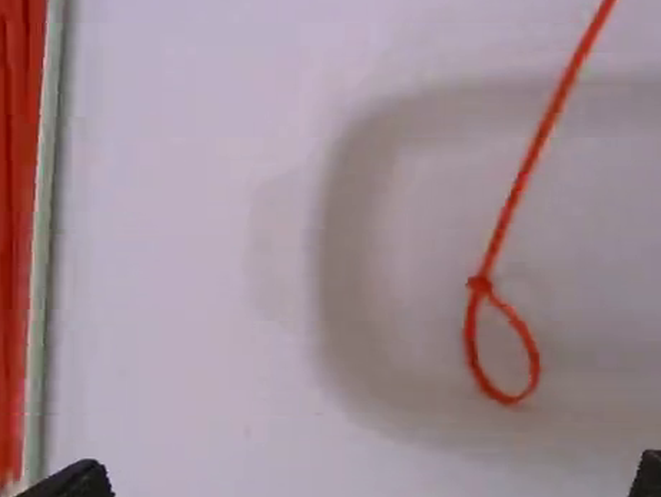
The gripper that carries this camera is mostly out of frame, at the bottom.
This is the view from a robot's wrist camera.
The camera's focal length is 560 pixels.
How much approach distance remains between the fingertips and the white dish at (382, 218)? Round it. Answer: 17 cm
